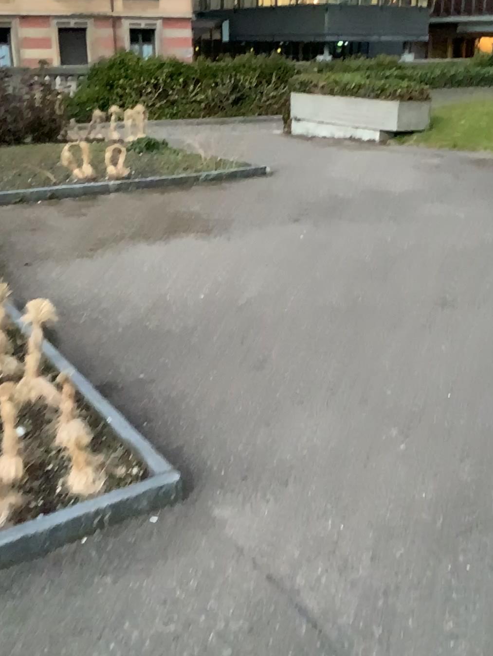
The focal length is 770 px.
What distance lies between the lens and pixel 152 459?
2707 mm

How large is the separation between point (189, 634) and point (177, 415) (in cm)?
118

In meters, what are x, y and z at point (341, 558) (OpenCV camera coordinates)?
(0.28, 0.66, 2.26)

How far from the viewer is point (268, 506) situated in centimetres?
251

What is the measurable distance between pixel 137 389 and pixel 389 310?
152cm

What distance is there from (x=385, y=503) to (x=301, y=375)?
102 centimetres

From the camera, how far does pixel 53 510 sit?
2.41 m

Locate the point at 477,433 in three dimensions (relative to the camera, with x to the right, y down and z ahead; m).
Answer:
(0.87, 0.40, 2.90)

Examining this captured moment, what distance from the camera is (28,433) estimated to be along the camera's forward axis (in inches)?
112

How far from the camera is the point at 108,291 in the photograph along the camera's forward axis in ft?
14.9

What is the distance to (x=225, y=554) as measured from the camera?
231 centimetres

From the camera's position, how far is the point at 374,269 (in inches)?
188

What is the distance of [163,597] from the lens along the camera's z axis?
2.15 metres

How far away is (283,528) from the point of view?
2404mm

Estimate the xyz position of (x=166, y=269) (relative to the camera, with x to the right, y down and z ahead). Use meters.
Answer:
(-0.50, -0.37, 4.90)
